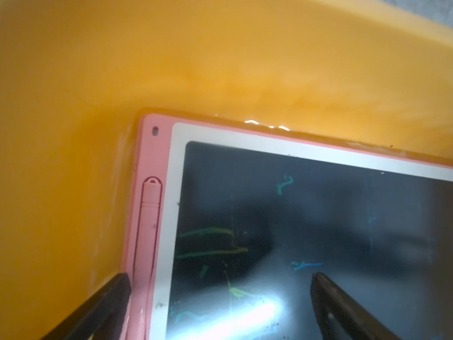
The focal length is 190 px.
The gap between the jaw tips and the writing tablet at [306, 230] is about 7 centimetres.
